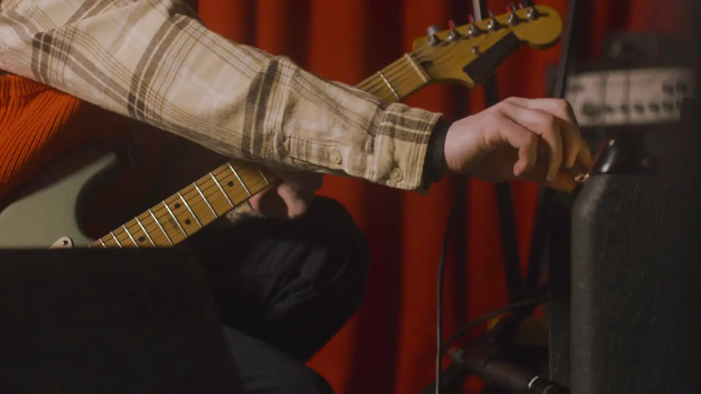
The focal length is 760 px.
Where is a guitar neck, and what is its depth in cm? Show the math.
Location: (237, 179)
Opposite edges: (94, 247), (422, 67)
Span in the image = sqrt((422 - 94)^2 + (247 - 67)^2) = 374 px
True span: about 43.0 cm
Distance from the camera = focal length * true span / span in the image = 760 * 43.0 / 374 = 87.4 cm
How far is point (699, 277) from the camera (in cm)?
51.0
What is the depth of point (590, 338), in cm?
60.1
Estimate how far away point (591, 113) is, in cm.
104.3
